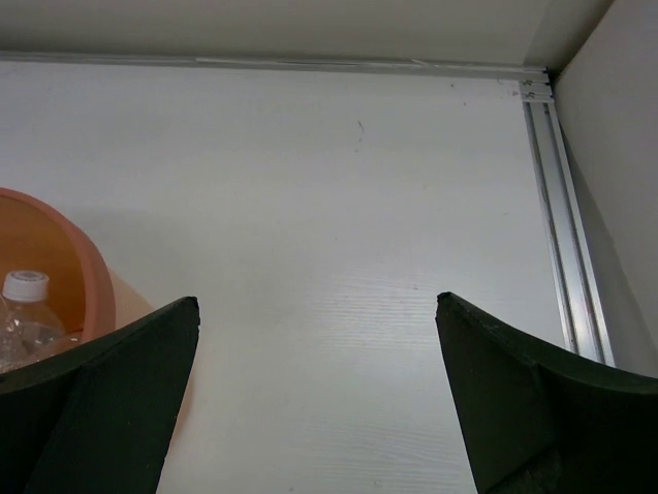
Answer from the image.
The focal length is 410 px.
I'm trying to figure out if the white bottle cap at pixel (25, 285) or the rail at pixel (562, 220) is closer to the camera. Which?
the white bottle cap

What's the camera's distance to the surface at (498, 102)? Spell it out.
sixty-six centimetres

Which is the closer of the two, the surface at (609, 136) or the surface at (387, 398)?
the surface at (387, 398)

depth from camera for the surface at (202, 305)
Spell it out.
fifty-one centimetres

